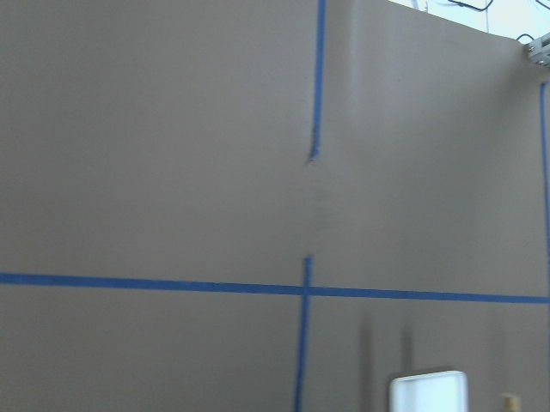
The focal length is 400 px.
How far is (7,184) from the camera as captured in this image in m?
0.347

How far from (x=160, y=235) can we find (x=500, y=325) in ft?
1.617

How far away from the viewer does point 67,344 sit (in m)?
0.358

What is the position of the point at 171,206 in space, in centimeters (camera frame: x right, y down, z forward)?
(-10.4, -0.2, 40.1)

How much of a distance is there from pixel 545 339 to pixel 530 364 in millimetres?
48

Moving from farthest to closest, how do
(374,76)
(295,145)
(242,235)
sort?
1. (374,76)
2. (295,145)
3. (242,235)

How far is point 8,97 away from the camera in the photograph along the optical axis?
35.0 centimetres

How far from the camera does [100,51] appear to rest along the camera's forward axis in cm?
38.2

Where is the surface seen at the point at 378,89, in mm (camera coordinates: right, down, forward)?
(131, -151, 509)

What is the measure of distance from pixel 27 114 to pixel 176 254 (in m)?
0.184

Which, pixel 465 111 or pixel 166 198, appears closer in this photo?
pixel 166 198

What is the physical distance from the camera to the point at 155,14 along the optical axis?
0.405 metres

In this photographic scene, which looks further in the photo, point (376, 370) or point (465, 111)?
point (465, 111)

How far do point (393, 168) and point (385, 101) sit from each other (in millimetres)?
87

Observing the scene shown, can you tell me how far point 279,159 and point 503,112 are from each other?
378 millimetres

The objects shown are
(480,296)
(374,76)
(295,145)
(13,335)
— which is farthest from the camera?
(480,296)

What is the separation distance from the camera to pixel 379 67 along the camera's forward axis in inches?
20.16

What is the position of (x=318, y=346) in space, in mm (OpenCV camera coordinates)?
(49, 158, 457)

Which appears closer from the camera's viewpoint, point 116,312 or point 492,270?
point 116,312

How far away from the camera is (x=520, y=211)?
60.1 centimetres

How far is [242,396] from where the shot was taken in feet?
1.377

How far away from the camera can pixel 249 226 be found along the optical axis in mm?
432

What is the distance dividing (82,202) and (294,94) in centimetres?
25.4
